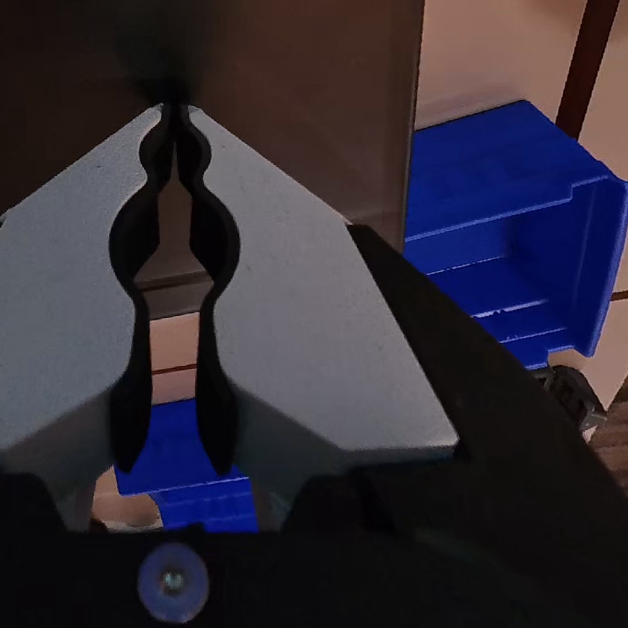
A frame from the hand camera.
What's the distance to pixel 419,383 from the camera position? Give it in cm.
7.9 centimeters
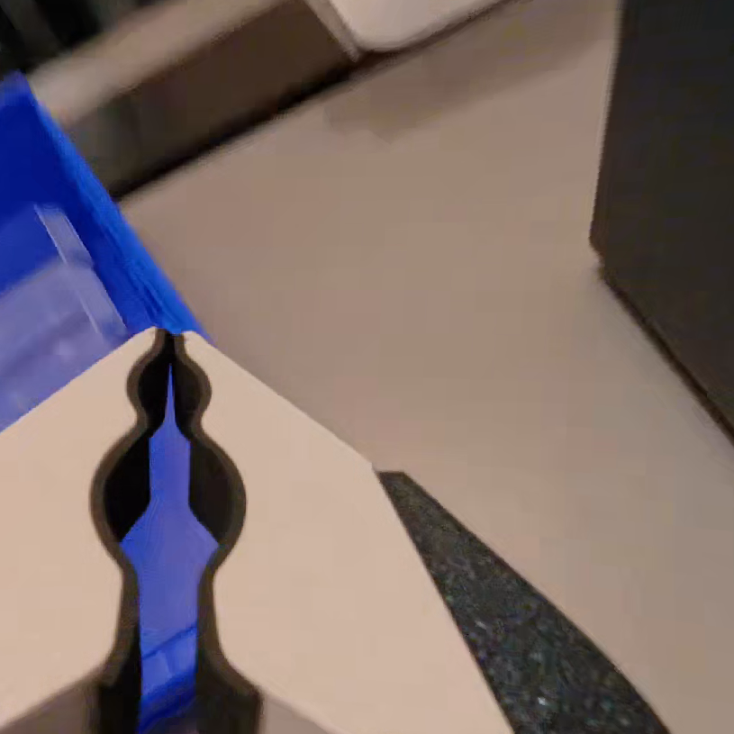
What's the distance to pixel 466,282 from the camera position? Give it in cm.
36.7 centimeters
